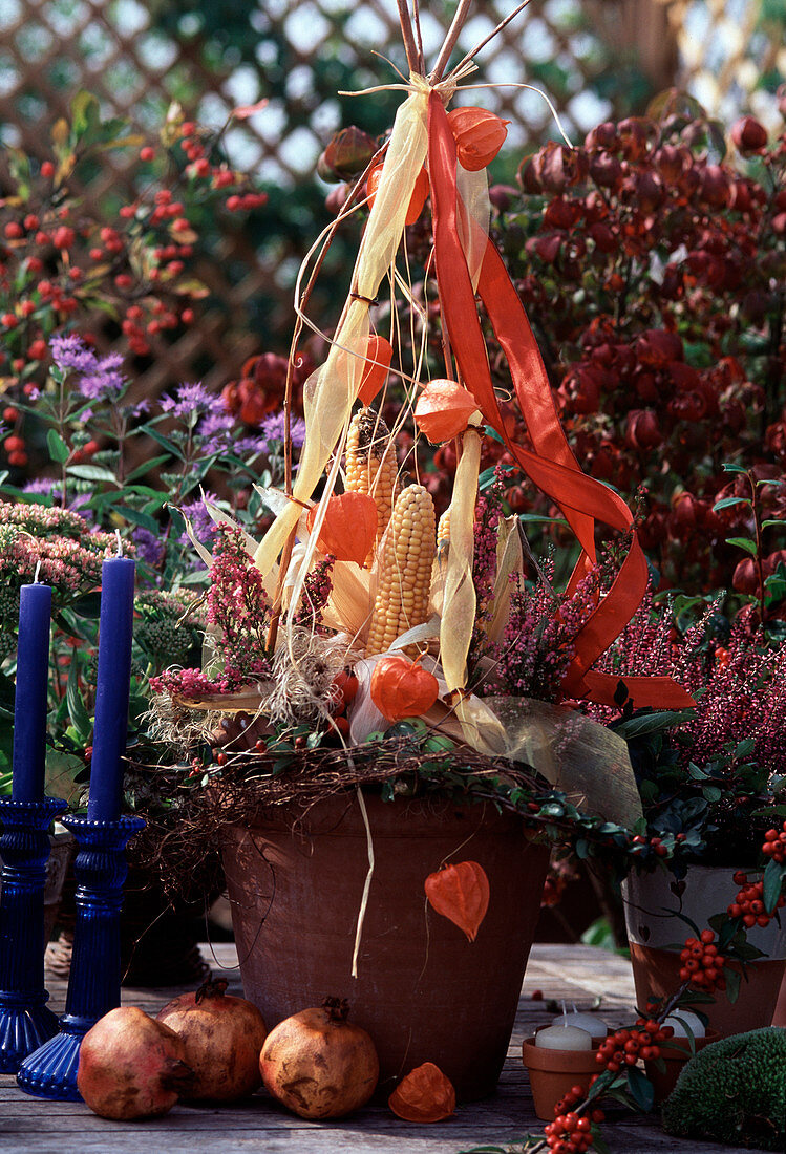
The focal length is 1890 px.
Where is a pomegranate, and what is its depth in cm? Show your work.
Position in the image: (218, 1041)
Endpoints: (198, 988), (239, 1097)
Span in the image = √((239 − 198)² + (1097 − 988)²) = 116 px
Physical span ≈ 8.1 cm
Distance = focal length × physical span ÷ span in the image = 1890 × 8.1 ÷ 116 = 132.0 cm
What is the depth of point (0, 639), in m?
1.53
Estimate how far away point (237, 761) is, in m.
1.35
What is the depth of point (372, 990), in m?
1.33
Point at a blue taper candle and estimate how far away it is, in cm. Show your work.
Position in the image: (111, 689)
Endpoints: (104, 820), (120, 557)
Span in the image = √((120 − 104)² + (820 − 557)²) = 263 px
Physical span ≈ 19.0 cm
Distance = focal length × physical span ÷ span in the image = 1890 × 19.0 ÷ 263 = 136.5 cm
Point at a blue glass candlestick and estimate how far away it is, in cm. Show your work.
Position in the image: (85, 954)
Endpoints: (56, 1098), (120, 817)
Span in the image = √((120 − 56)² + (1098 − 817)²) = 288 px
Physical span ≈ 20.5 cm
Distance = focal length × physical span ÷ span in the image = 1890 × 20.5 ÷ 288 = 134.5 cm
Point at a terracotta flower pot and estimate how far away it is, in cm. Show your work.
Position in the image: (397, 926)
Endpoints: (229, 843), (517, 994)
Span in the image = √((517 − 229)² + (994 − 843)²) = 325 px
Physical span ≈ 23.1 cm
Distance = focal length × physical span ÷ span in the image = 1890 × 23.1 ÷ 325 = 134.3 cm
